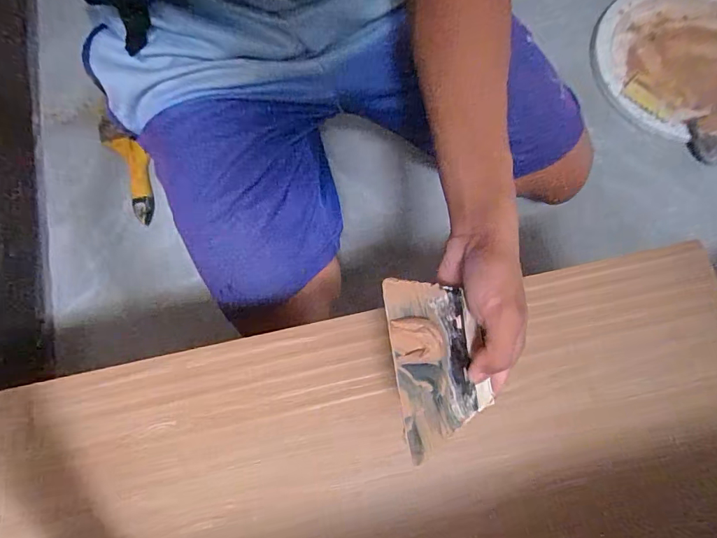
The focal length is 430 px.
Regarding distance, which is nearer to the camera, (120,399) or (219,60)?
(120,399)

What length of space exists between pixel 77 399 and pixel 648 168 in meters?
0.781

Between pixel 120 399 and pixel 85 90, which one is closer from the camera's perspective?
pixel 120 399

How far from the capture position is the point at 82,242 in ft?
2.298

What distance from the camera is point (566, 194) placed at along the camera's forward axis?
58.6 centimetres

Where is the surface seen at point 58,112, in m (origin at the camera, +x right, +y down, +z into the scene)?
(-0.477, -0.246, 0.757)

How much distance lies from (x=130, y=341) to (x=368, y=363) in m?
0.461

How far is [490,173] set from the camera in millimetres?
321

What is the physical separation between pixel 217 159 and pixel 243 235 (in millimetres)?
79

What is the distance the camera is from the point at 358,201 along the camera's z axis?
70.0 cm

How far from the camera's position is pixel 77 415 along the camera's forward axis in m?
0.350

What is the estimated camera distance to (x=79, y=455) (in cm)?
33.8

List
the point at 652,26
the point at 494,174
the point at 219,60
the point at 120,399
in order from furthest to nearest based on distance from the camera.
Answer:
the point at 652,26 → the point at 219,60 → the point at 120,399 → the point at 494,174

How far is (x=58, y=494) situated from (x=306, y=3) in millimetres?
469

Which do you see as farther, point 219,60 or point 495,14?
point 219,60

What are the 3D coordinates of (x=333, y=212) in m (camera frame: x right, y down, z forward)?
(-0.029, -0.068, 0.554)

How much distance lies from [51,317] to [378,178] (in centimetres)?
51.9

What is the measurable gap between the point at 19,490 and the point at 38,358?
0.339 metres

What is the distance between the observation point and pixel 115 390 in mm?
355

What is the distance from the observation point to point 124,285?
2.233 ft

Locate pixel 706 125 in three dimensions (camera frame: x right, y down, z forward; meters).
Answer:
(0.541, -0.221, 0.657)

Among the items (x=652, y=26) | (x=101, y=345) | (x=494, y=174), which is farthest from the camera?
(x=652, y=26)

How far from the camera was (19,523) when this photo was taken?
324 mm
